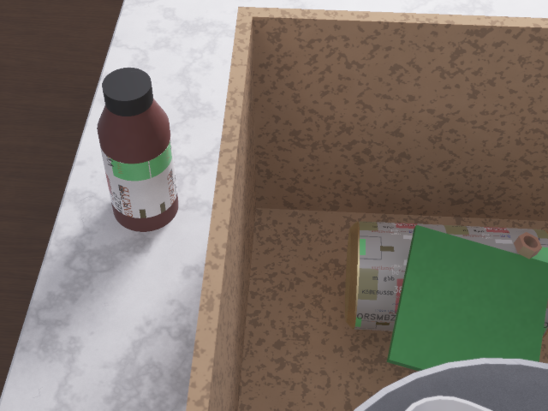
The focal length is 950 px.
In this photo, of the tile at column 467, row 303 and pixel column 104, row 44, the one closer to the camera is the tile at column 467, row 303.
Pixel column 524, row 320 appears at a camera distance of 53 centimetres.
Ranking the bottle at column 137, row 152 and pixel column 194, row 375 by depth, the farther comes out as the bottle at column 137, row 152.
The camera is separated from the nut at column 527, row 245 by 55 centimetres.
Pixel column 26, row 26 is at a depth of 194 centimetres.
